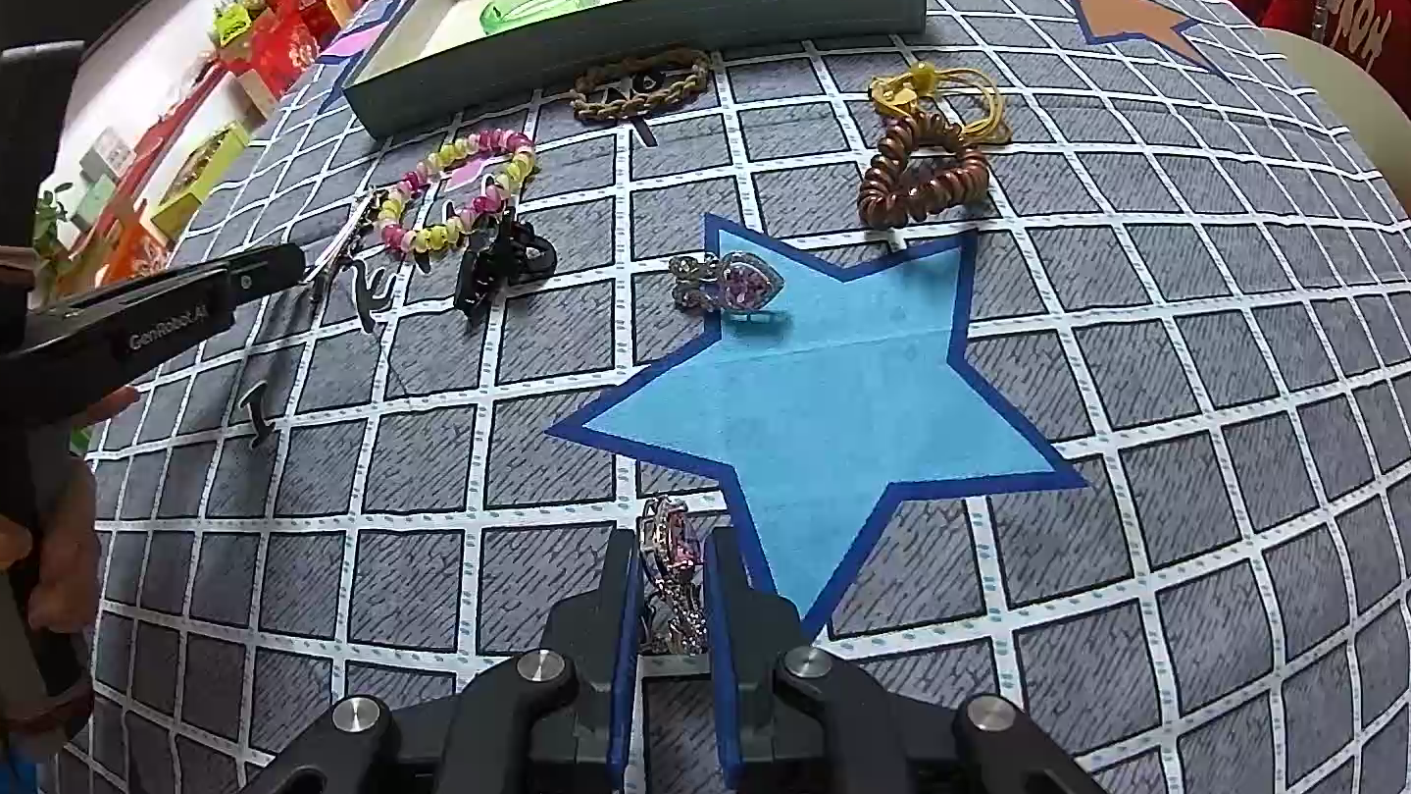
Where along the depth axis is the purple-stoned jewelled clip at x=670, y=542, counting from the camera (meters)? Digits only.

0.134

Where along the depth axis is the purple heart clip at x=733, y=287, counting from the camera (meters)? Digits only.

0.165

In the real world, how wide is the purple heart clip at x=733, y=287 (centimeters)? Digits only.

1.7

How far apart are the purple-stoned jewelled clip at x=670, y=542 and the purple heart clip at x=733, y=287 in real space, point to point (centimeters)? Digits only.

7.3

